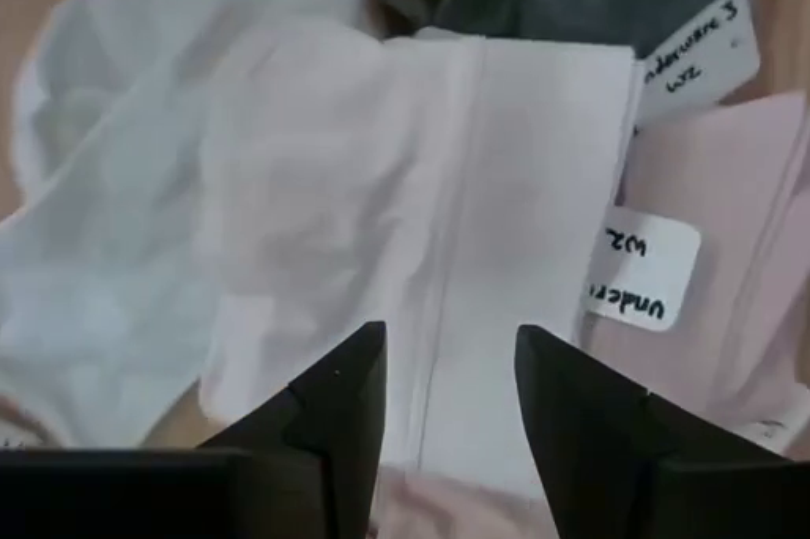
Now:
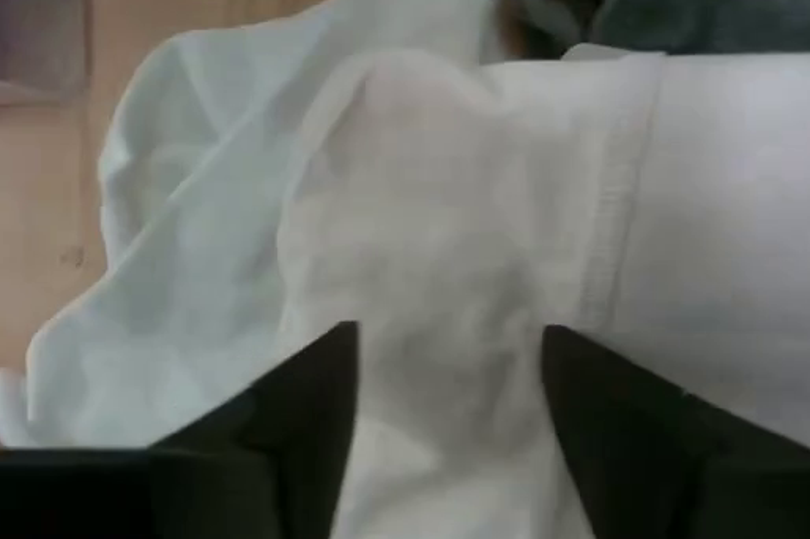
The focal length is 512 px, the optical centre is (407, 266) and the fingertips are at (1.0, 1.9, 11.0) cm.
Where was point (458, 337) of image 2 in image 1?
[338, 233]
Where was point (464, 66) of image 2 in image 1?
[353, 41]
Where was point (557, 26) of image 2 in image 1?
[412, 11]
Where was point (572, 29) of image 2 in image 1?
[424, 13]
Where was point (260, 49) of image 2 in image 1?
[165, 9]
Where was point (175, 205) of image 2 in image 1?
[95, 140]
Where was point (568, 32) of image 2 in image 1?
[420, 15]
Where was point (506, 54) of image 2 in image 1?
[373, 29]
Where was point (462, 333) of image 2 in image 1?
[341, 230]
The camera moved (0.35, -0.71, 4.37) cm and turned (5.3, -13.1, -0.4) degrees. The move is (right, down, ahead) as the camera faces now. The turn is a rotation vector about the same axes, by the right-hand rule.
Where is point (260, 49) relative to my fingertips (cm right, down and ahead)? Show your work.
In image 1: (165, 9)
Lens distortion: small
With the camera's turn undone = (165, 9) rotated by (-5.3, 13.1, 0.4) degrees = (304, 81)
Shift in x = 304 - 260 = 44 px
Pixels from centre = 304 - 407 = -103 px
Depth = (focal length * move right - pixels from centre * move ahead) / shift = (512 * 0.35 - (-103) * 4.37) / 44 = (179.2 - (-450.11)) / 44 = 629.31 / 44 = 14.3 cm
Right of the camera = (x - centre x) * depth / focal length = (260 - 407) * 14.3 / 512 = -4.1 cm
Down from the camera = (y - centre y) * depth / focal length = (49 - 266) * 14.3 / 512 = -6.1 cm
From the fingertips = (right, down, depth) - fingertips = (-4.1, -6.1, 14.3) - (1.0, 1.9, 11.0) = (-5.1, -8.0, 3.3) cm
Would the fingertips close on that exact spot? no
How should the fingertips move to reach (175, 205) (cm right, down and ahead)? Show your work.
In image 1: (95, 140)
Lens distortion: small
With the camera's turn undone = (95, 140) rotated by (-5.3, 13.1, 0.4) degrees = (242, 198)
Shift in x = 242 - 175 = 67 px
Pixels from centre = 242 - 407 = -165 px
Depth = (focal length * move right - pixels from centre * move ahead) / shift = (512 * 0.35 - (-165) * 4.37) / 67 = (179.2 - (-721.05)) / 67 = 900.25 / 67 = 13.4 cm
Right of the camera = (x - centre x) * depth / focal length = (175 - 407) * 13.4 / 512 = -6.1 cm
Down from the camera = (y - centre y) * depth / focal length = (205 - 266) * 13.4 / 512 = -1.6 cm
From the fingertips = (right, down, depth) - fingertips = (-6.1, -1.6, 13.4) - (1.0, 1.9, 11.0) = (-7.1, -3.5, 2.4) cm
Would the fingertips close on that exact spot? no
